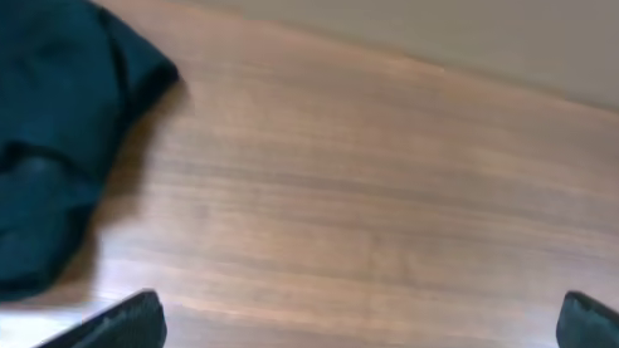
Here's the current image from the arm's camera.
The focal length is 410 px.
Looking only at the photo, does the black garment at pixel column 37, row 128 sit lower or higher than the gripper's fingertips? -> higher
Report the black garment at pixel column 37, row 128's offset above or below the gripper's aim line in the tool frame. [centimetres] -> 4 cm down
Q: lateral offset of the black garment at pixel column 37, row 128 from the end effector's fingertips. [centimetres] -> 26 cm left
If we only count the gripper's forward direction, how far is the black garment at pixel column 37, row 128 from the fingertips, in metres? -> ~0.22 m
